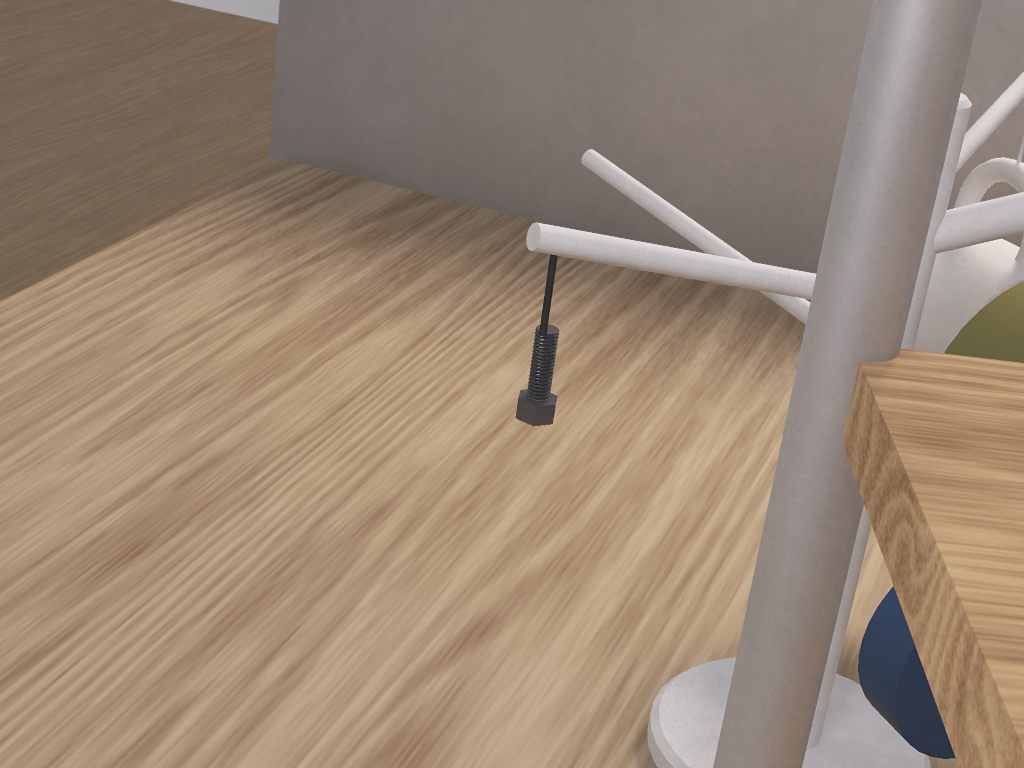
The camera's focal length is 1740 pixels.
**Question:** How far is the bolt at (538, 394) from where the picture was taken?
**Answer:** 57.0 centimeters

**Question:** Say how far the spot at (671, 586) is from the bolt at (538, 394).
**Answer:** 26.3 centimeters

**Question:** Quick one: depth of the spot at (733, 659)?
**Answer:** 73.2 centimeters

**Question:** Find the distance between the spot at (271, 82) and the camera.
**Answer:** 463.4 centimeters

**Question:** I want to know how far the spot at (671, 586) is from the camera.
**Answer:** 80.8 centimeters

